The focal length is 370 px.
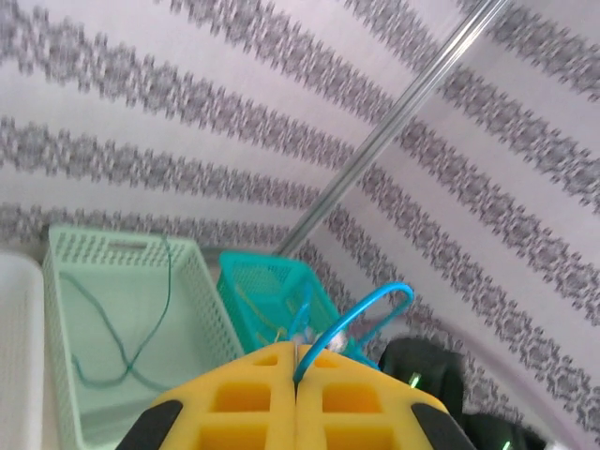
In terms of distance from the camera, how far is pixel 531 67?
68.4 cm

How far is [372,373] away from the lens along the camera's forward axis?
75 mm

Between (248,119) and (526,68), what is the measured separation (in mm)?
532

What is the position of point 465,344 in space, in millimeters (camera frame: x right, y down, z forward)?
(345, 234, 737)

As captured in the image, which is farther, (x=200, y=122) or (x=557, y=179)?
(x=557, y=179)

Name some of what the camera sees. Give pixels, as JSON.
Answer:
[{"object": "light blue cable", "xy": [376, 294]}]

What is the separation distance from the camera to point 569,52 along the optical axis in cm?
64.9

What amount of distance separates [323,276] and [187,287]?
374mm

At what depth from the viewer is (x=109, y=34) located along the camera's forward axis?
0.419 meters

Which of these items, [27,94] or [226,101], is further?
[226,101]

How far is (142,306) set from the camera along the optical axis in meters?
0.640

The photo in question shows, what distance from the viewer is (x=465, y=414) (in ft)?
1.175

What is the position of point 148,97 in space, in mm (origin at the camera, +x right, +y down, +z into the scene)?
(-198, -178, 501)

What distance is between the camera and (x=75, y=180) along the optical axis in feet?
1.738

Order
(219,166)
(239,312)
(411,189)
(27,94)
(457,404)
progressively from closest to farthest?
1. (457,404)
2. (27,94)
3. (239,312)
4. (219,166)
5. (411,189)

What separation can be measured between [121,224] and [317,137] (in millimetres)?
413

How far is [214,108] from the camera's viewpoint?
0.573m

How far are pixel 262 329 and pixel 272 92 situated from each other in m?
0.467
